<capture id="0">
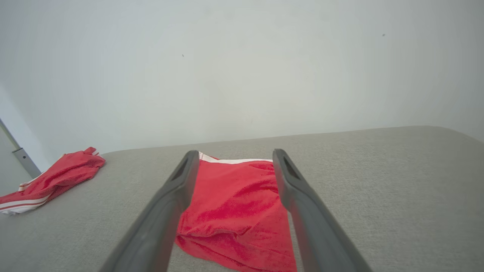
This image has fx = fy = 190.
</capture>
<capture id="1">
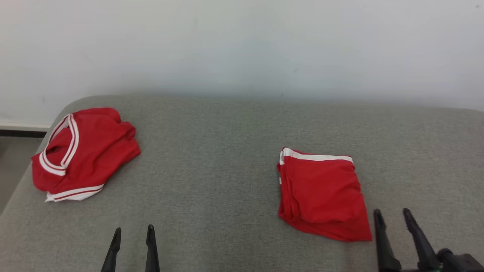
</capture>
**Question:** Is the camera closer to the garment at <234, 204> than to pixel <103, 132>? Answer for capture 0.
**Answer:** Yes

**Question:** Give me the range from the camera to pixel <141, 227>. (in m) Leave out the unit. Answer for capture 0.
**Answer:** 0.064

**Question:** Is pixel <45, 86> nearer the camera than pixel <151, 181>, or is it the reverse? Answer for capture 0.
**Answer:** pixel <151, 181>

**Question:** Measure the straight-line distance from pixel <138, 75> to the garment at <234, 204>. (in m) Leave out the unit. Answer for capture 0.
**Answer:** 0.647

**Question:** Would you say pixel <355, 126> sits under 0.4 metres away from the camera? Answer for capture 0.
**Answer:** No

